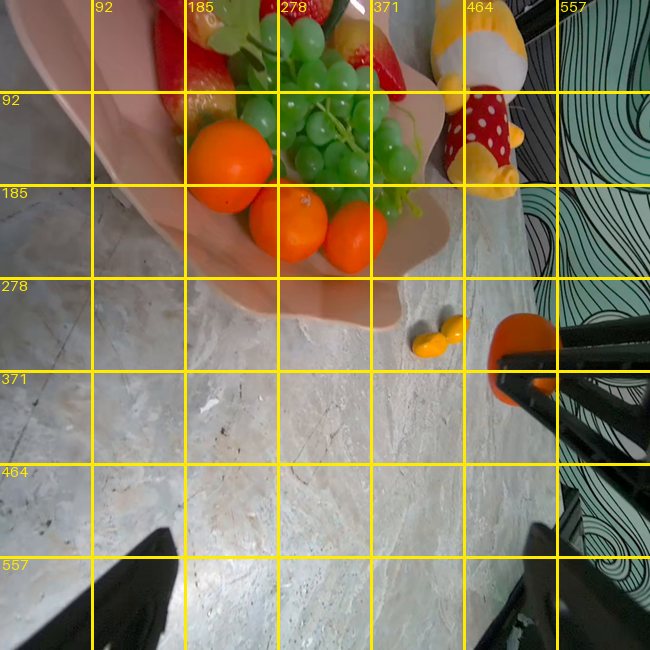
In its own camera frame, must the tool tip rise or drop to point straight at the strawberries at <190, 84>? up
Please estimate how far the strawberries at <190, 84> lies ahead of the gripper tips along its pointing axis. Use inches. 5.6
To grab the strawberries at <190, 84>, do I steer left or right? left
